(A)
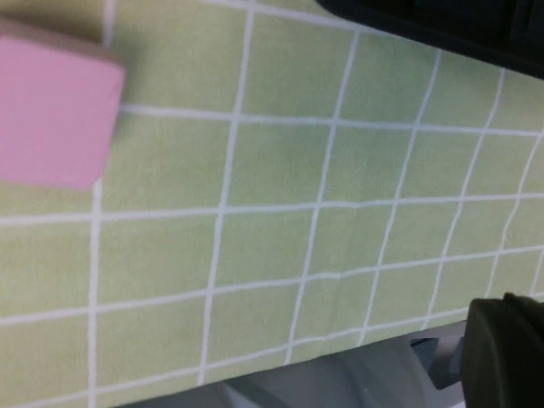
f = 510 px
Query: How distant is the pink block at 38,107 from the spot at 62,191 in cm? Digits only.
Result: 4.4
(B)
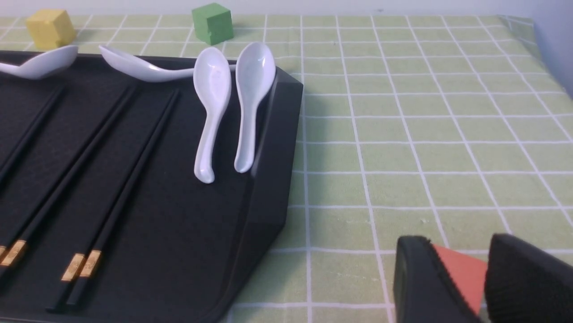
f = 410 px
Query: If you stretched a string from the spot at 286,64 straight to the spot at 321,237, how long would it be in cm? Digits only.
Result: 26.4
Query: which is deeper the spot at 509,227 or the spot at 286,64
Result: spot at 286,64
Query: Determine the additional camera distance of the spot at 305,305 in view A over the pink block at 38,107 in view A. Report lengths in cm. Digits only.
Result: 11.4
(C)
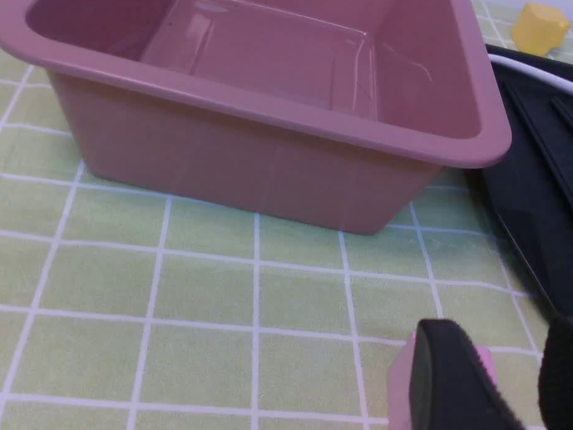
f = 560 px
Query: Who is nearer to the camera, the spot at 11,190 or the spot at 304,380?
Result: spot at 304,380
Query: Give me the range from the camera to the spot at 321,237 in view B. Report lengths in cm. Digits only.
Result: 30.0
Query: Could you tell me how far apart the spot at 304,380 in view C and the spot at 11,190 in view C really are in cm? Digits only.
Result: 17.1
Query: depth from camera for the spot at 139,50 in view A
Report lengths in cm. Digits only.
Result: 18.0
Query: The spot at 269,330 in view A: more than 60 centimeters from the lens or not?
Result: no
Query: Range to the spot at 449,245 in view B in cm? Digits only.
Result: 29.0
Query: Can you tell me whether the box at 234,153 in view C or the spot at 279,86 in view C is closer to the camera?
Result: box at 234,153 in view C
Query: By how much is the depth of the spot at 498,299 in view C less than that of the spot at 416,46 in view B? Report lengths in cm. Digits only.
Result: 21.3
